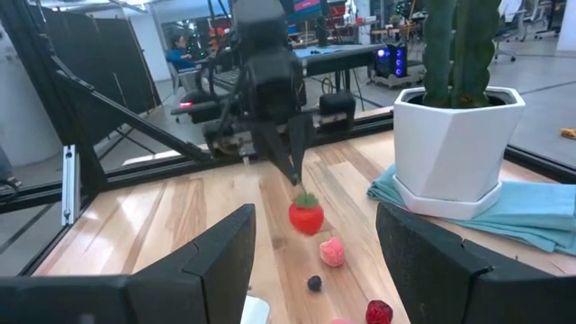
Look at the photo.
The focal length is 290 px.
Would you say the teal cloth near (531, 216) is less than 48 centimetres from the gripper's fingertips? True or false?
true
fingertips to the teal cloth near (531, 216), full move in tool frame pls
right: 25.7 centimetres, down: 11.1 centimetres, forward: 18.4 centimetres
